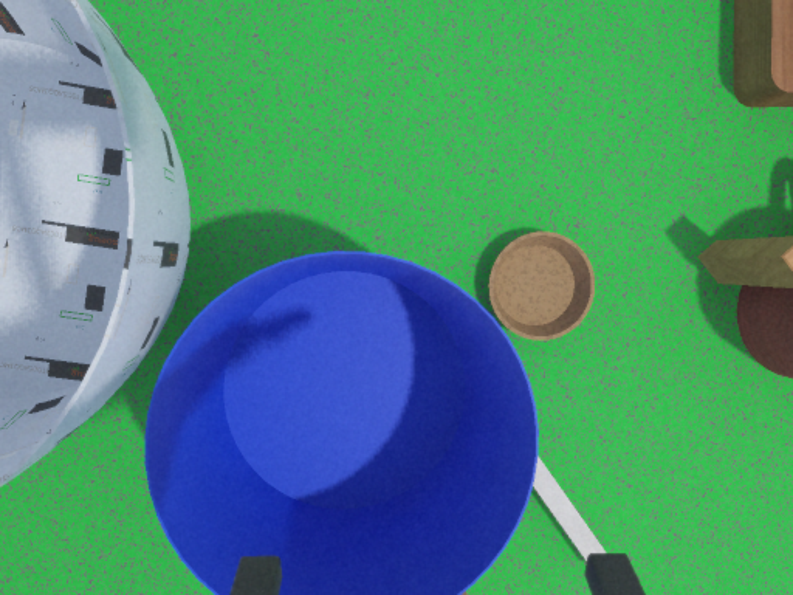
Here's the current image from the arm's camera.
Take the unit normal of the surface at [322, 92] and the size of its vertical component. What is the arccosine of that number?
0 degrees
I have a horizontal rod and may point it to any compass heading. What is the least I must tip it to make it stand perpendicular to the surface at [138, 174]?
1 degree
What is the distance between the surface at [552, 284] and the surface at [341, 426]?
14.7 cm
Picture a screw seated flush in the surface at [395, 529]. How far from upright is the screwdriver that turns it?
83 degrees
